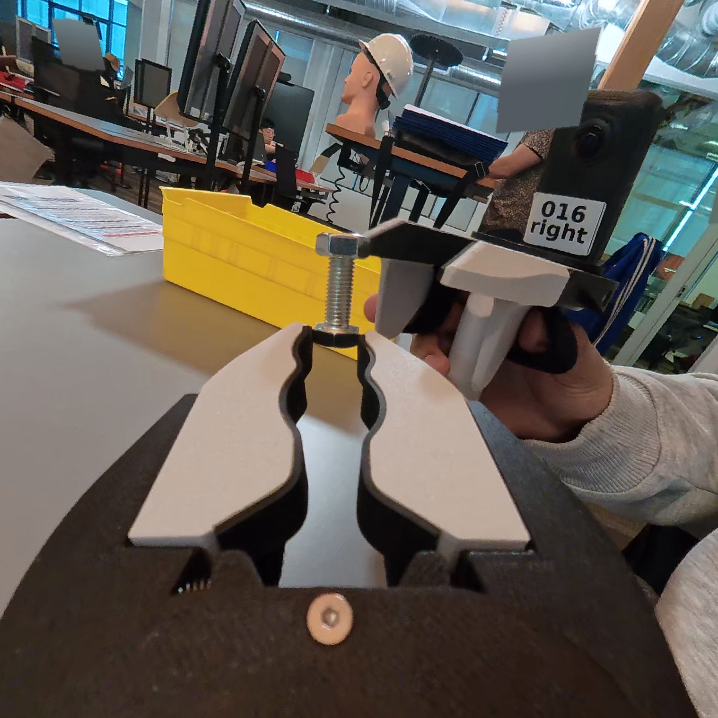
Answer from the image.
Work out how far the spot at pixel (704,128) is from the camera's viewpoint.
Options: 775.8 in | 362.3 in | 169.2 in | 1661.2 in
169.2 in
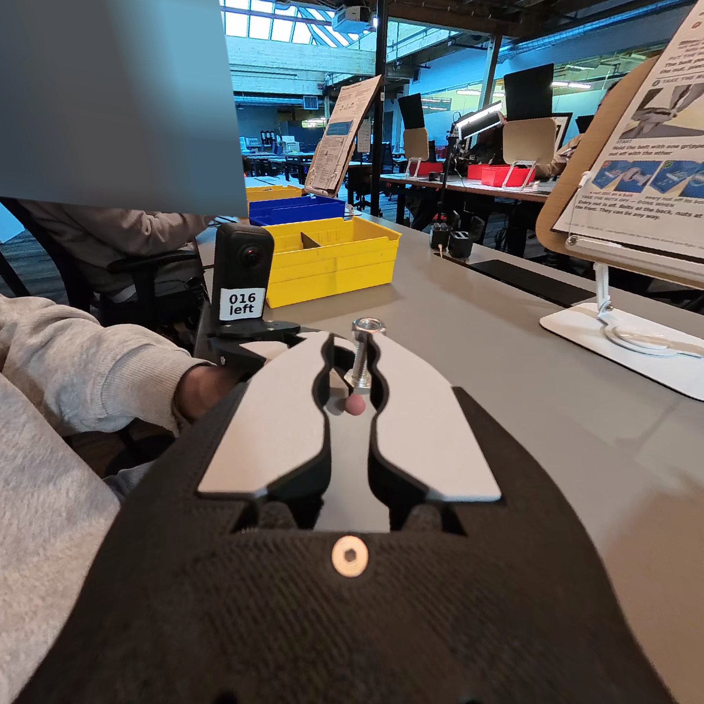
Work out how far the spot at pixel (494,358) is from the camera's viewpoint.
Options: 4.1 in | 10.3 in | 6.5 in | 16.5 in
16.5 in
